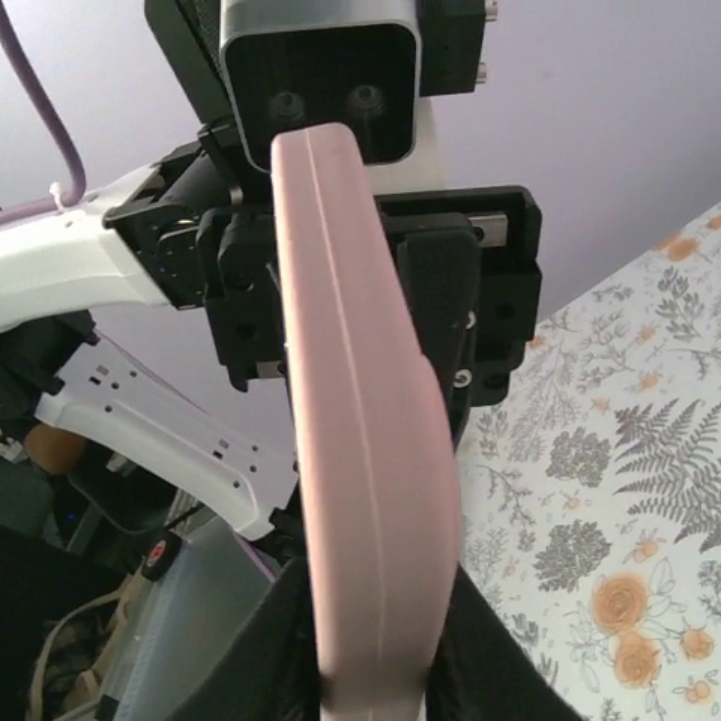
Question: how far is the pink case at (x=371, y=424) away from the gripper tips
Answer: 0.043 metres

